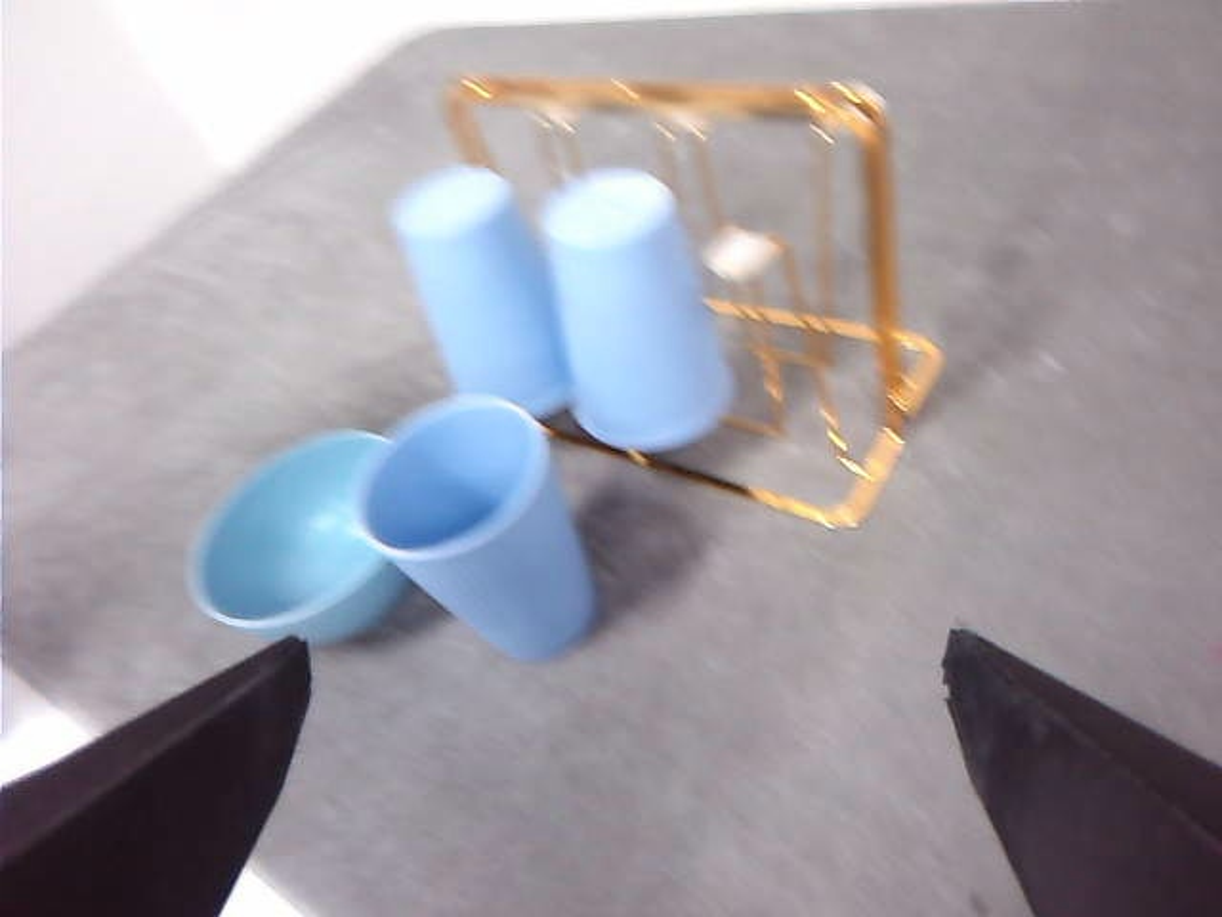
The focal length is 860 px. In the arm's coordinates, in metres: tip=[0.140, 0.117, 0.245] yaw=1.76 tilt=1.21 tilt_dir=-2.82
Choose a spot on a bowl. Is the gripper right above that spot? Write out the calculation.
Bowl: pixel (289, 533)
Going straight down, the gripper lands: below the image
Gap right in the image ≈ -0.258 m
Gap up in the image ≈ 0.249 m
Image right, in the arm's axes = (cos(yaw), sin(yaw)) = (cos(1.76), sin(1.76)) = (-0.188, 0.982)
Image up, in the arm's axes = (-sin(yaw), cos(yaw)) = (-0.982, -0.188)
Move = gap right · image right + gap up · image up = -0.258 · (-0.188, 0.982) + 0.249 · (-0.982, -0.188) = (-0.196, -0.300) m
New position = tip + move = (0.140, 0.117) + (-0.196, -0.300) = (-0.056, -0.183) m
Distance to move = √((-0.196)² + (-0.300)²) = 0.358 m
Lined up (within 0.02 m)? 0.358 ≥ 0.02, so no
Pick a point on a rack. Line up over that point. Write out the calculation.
Rack: pixel (884, 249)
Going straight down, the gripper lands: below the image
Gap right in the image ≈ 0.076 m
Gap up in the image ≈ 0.248 m
Image right, in the arm's axes = (cos(yaw), sin(yaw)) = (cos(1.76), sin(1.76)) = (-0.188, 0.982)
Image up, in the arm's axes = (-sin(yaw), cos(yaw)) = (-0.982, -0.188)
Move = gap right · image right + gap up · image up = 0.076 · (-0.188, 0.982) + 0.248 · (-0.982, -0.188) = (-0.258, 0.028) m
New position = tip + move = (0.140, 0.117) + (-0.258, 0.028) = (-0.118, 0.145) m
Distance to move = √((-0.258)² + 0.028²) = 0.260 m
Lined up before moving (within 0.02 m)? 0.260 ≥ 0.02, so no
